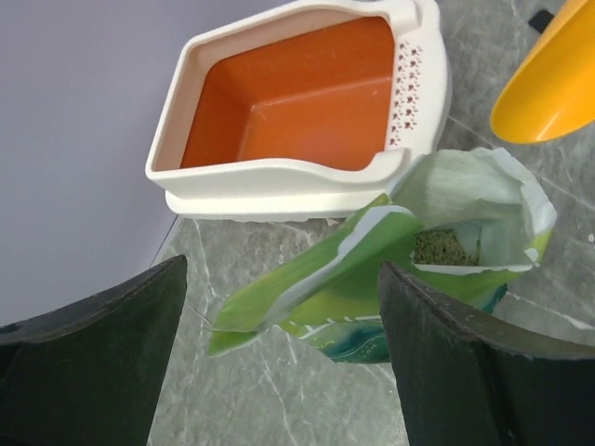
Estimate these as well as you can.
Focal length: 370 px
### Does the orange-yellow plastic scoop at <546, 102> have to be shifted right or left in the frame to come in line with the gripper?
1) right 2) left
2

### To bring the bag at <476, 195> over to the orange-yellow plastic scoop at <546, 102>, does the robot need to move it down or up in the image?
1) up 2) down
1

### Looking across the image horizontally, which side of the bag at <476, 195> are the gripper fingers on?
1) left 2) right
1

